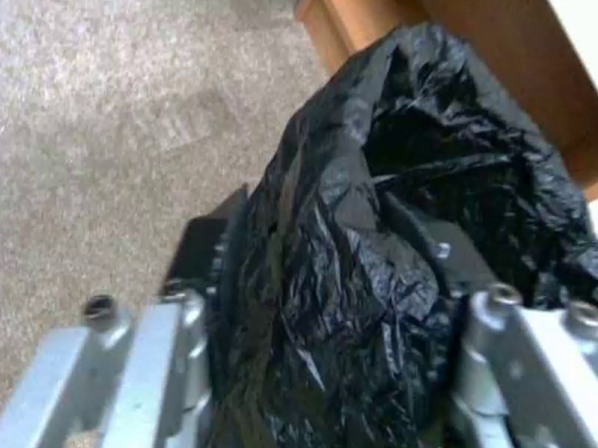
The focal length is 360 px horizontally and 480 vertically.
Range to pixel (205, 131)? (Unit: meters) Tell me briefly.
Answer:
Along the camera's viewing axis, pixel (205, 131) is 0.426 meters out.
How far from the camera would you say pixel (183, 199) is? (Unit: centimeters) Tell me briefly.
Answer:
Pixel (183, 199) is at a depth of 38.5 centimeters.
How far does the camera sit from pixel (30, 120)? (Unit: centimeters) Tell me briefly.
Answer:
Measured from the camera, pixel (30, 120) is 32.1 centimeters away.
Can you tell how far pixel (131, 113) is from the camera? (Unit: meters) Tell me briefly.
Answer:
The distance from the camera to pixel (131, 113) is 0.379 meters.
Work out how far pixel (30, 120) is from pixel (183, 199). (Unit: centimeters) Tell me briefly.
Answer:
From pixel (30, 120) to pixel (183, 199) it is 14.6 centimeters.
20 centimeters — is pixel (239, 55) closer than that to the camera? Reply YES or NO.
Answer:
NO
